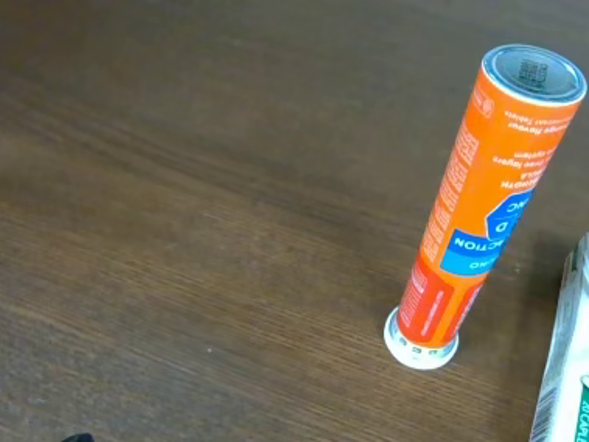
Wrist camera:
Find the true width of the orange cylindrical tube at x=530, y=86. In cm, please.
Answer: 2.7 cm
Find the depth of the orange cylindrical tube at x=530, y=86. In cm, please.
Answer: 13.0 cm
